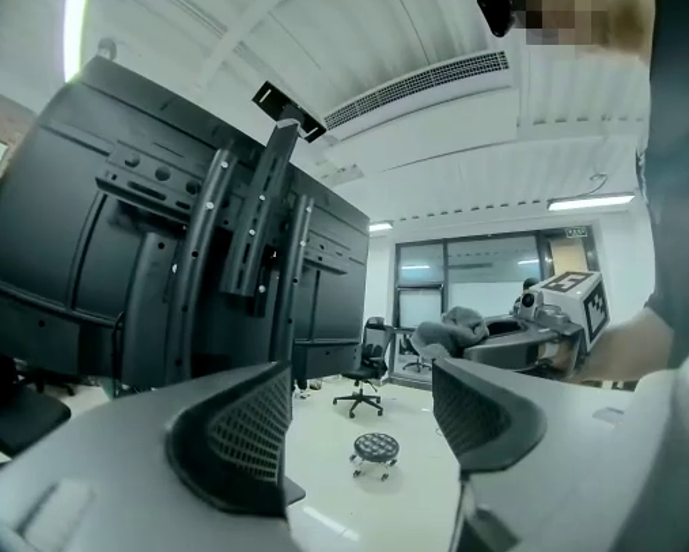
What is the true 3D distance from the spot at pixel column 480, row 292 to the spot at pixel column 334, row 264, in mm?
3390 mm
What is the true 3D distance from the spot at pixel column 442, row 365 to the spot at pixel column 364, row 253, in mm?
856 mm
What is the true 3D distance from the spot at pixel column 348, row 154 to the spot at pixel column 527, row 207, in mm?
2920 mm
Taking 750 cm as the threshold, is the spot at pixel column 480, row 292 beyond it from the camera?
No
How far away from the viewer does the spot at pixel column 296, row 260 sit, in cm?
48.1 cm
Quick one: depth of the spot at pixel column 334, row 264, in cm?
63.8 cm
